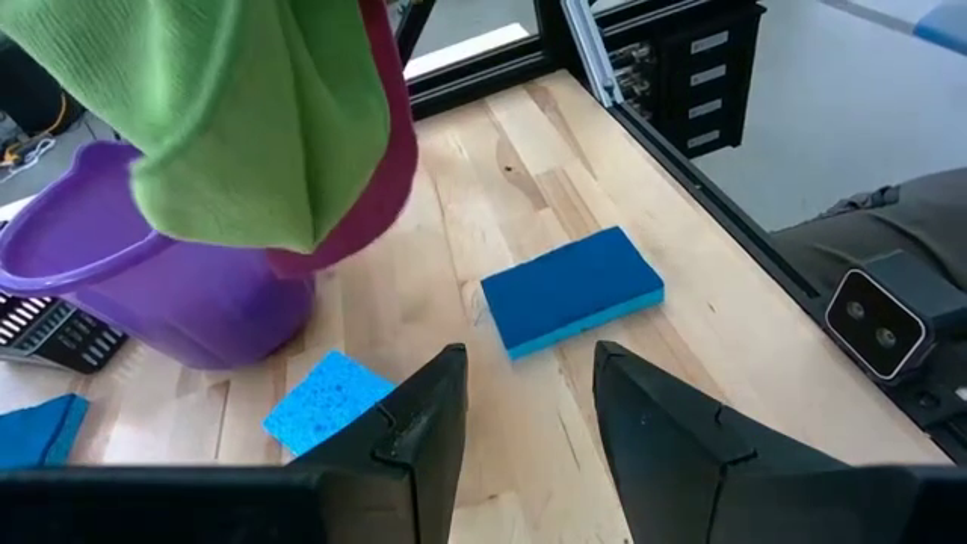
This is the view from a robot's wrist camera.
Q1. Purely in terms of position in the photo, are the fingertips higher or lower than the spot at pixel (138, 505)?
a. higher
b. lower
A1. a

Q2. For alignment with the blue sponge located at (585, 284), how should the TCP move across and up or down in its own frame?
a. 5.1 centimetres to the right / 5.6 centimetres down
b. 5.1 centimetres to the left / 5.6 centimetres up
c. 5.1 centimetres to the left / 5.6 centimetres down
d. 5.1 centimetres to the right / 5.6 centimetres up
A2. a

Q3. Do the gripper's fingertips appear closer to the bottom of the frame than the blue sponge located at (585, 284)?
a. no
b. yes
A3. b

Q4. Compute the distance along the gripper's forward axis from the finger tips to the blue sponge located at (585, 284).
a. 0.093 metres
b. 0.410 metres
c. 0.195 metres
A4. c

